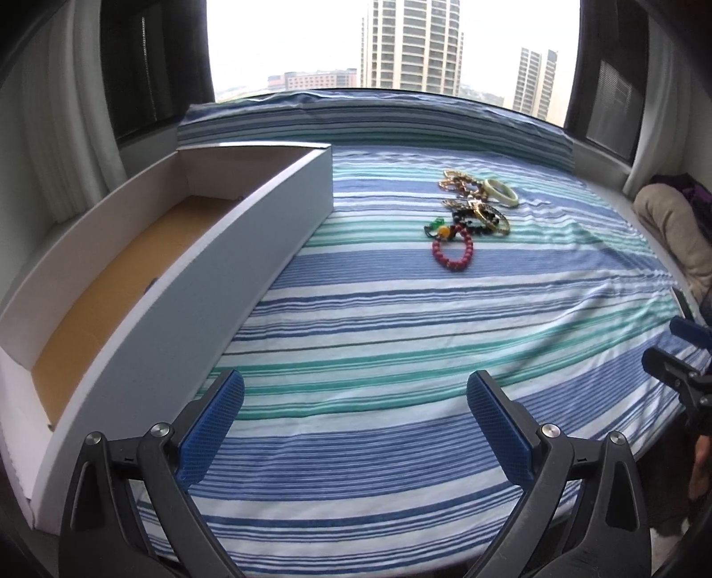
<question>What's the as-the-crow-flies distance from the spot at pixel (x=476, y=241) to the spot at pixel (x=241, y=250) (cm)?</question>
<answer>About 29.7cm apart.</answer>
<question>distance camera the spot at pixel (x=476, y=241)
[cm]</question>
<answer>The camera is 34.7cm from the spot at pixel (x=476, y=241).</answer>
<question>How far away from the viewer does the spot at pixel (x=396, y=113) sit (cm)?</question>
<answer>It's about 57.0cm away.</answer>
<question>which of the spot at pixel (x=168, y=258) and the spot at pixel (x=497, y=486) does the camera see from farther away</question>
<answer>I think the spot at pixel (x=168, y=258).</answer>
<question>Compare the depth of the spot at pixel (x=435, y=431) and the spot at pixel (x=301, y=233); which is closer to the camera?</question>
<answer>The spot at pixel (x=435, y=431).</answer>
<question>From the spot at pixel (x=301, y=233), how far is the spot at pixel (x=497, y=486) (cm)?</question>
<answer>~32.4cm</answer>
